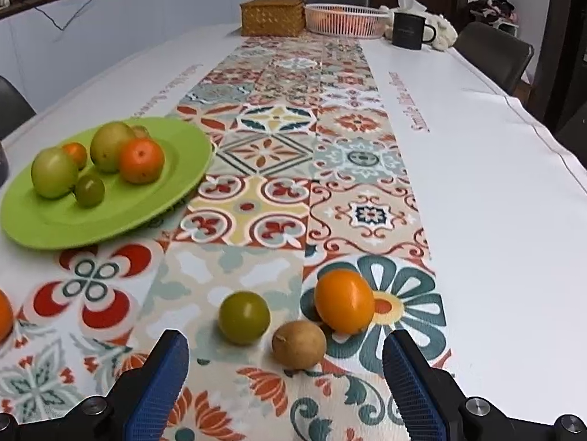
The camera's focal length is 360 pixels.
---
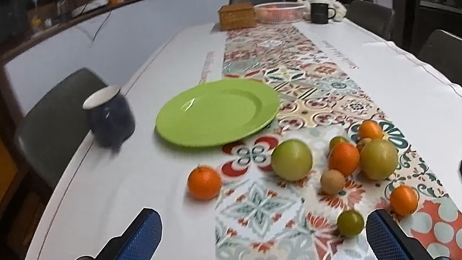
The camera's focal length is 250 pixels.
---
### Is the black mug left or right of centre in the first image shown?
right

